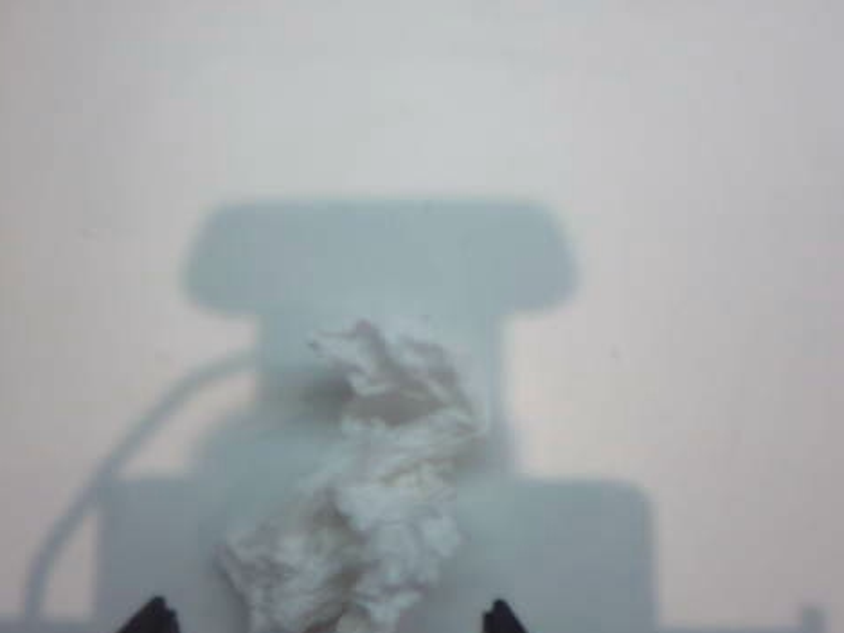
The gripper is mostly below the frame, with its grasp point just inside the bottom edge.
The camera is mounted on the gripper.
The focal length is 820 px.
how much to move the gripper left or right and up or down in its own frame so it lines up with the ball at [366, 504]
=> Move the gripper 1 mm to the left and 42 mm down.
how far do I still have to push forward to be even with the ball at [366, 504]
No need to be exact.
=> 62 mm more.
